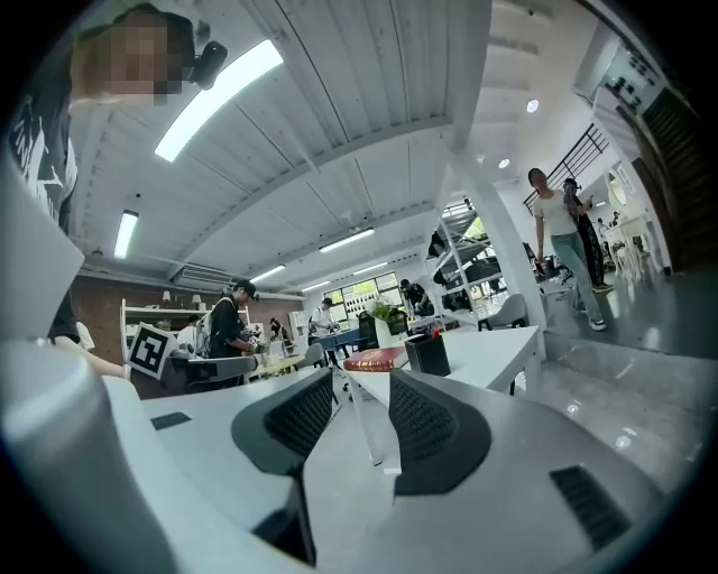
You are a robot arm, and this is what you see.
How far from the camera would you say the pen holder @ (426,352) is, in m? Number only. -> 0.43
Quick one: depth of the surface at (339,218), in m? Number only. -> 3.10
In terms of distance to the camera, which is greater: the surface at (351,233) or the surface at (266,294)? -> surface at (266,294)
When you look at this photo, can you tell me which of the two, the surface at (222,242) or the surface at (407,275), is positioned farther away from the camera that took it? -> surface at (407,275)
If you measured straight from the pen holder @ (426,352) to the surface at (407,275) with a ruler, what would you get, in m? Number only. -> 4.19
